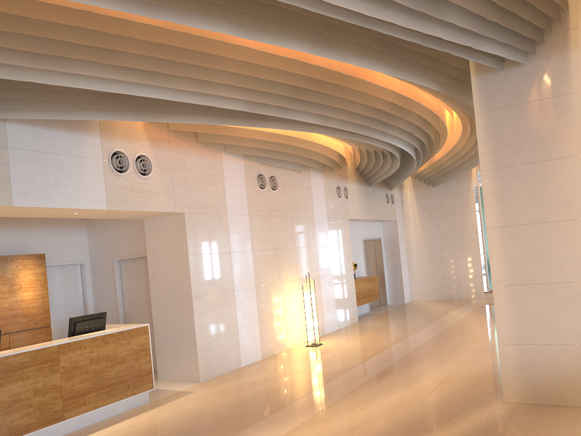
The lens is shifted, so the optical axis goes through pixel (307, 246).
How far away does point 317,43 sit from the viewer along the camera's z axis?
4.41m

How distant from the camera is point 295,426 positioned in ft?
17.3

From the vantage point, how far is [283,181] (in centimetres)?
1019

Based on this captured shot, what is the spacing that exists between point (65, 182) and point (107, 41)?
218 centimetres

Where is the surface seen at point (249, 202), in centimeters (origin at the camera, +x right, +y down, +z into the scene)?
(-105, -81, 912)

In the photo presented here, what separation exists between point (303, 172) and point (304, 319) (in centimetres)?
315

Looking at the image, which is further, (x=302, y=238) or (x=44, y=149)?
(x=302, y=238)

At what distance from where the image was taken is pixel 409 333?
10.2 metres

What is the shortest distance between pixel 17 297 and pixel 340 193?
731 cm

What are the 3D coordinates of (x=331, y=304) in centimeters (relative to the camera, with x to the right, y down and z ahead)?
(54, 130, 1147)

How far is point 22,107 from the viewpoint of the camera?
5271 mm

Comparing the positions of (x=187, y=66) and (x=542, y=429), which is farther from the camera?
(x=187, y=66)

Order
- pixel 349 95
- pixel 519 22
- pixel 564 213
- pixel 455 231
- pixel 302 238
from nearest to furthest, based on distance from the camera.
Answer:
pixel 519 22 → pixel 564 213 → pixel 349 95 → pixel 302 238 → pixel 455 231

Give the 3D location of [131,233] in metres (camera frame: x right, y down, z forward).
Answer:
(-3.01, -0.23, 8.56)

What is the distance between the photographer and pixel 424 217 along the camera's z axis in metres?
15.8

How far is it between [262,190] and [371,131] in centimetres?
261

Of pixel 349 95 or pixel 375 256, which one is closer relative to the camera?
pixel 349 95

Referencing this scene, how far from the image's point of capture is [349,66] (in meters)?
6.16

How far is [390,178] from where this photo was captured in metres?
14.4

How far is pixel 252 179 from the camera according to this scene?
9.27 metres

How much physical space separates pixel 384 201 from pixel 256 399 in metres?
9.59

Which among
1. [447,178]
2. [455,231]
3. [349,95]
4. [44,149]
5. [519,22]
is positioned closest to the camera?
[519,22]

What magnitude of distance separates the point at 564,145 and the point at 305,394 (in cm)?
415
